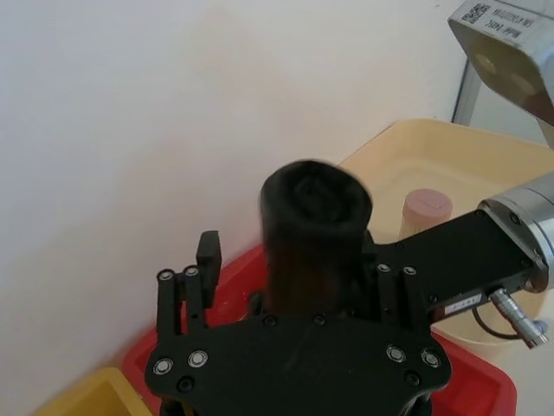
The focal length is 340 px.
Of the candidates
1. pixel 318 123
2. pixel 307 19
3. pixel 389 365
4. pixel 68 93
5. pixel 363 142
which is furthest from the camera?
pixel 363 142

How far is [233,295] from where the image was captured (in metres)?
0.337

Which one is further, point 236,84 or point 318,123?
point 318,123

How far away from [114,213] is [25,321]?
0.084 m

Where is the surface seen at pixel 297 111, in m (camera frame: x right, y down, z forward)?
(0.022, -0.100, 0.347)

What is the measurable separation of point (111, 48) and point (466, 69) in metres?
0.753

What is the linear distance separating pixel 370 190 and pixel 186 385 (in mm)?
483

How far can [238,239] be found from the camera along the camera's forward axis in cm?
34.5

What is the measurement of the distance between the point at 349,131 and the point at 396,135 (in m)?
0.158

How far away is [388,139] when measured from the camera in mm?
549

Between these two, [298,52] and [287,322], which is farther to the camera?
[298,52]

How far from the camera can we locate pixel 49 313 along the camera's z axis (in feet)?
0.723

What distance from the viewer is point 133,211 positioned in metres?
0.241

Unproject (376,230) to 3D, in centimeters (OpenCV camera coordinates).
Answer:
(14.1, 2.9, 48.1)

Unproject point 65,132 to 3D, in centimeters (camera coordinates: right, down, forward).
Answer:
(-11.7, -4.3, 18.8)

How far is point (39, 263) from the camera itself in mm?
204

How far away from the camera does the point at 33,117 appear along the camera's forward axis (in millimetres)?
174

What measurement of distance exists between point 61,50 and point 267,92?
16.6cm

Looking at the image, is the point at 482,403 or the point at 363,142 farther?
the point at 363,142

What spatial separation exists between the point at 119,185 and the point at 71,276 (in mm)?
67

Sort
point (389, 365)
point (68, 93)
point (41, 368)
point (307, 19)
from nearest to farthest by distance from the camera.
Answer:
1. point (389, 365)
2. point (68, 93)
3. point (41, 368)
4. point (307, 19)

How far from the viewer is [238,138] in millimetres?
295

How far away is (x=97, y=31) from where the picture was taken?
7.13 inches
